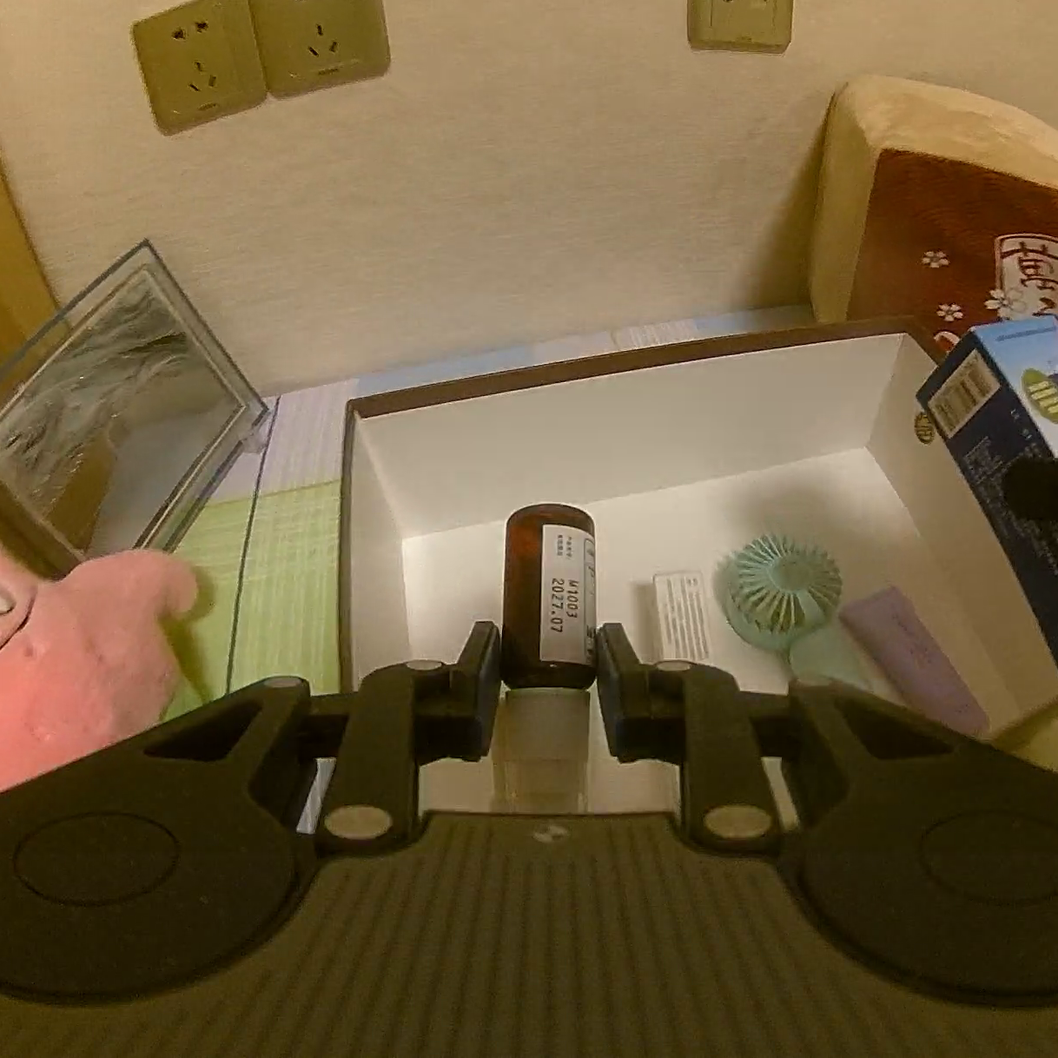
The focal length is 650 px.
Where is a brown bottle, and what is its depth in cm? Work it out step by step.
Pixel: (549, 542)
Edges: (504, 595), (594, 596)
Size in pixels = sqrt((594 - 504)^2 + (596 - 595)^2) = 90 px
Physical size: about 2.0 cm
Depth = focal length * physical size / size in pixels = 650 * 2.0 / 90 = 14.4 cm
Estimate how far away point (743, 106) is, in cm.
42.4
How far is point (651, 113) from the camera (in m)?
0.419
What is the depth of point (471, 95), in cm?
38.7
